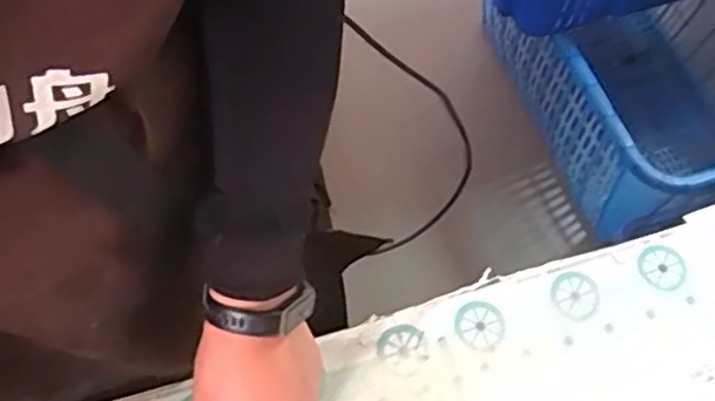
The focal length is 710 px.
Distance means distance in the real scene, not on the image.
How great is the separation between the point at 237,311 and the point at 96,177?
128 mm

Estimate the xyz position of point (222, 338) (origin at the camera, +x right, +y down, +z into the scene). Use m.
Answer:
(-0.083, 0.083, 0.460)

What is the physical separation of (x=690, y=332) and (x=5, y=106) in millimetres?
537

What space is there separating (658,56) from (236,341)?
54.83 inches

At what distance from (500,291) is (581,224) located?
0.899 metres

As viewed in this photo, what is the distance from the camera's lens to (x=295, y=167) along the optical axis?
44.4cm

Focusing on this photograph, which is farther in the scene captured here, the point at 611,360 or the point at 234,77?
the point at 611,360

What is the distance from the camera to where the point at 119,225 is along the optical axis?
398 millimetres

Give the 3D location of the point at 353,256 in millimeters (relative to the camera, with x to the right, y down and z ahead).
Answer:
(-3, 50, 689)

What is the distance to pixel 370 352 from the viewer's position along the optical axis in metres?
0.582

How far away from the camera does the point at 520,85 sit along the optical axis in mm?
1496

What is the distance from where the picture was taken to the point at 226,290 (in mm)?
456

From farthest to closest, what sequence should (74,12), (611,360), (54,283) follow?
(611,360)
(54,283)
(74,12)

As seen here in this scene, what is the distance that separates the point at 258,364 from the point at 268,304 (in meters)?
0.039

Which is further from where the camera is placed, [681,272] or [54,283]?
[681,272]

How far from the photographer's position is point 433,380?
578mm

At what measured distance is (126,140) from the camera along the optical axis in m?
0.376

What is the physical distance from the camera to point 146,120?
1.266 feet

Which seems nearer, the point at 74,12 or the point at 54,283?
the point at 74,12

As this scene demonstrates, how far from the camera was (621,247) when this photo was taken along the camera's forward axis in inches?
24.27

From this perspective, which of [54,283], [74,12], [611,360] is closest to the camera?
[74,12]

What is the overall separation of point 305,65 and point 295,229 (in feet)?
0.338

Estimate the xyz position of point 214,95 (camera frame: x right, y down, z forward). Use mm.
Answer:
(-89, -66, 439)
